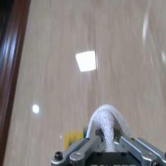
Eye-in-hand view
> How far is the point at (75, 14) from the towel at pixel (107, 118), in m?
It comes to 0.32 metres.
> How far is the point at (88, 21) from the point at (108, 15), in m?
It comes to 0.06 metres.
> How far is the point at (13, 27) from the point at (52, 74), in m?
It comes to 0.17 metres.
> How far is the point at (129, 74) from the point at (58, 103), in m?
It comes to 0.17 metres.
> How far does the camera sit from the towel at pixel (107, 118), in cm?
It's about 20 centimetres away.
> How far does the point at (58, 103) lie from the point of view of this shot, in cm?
Roughly 37 centimetres.
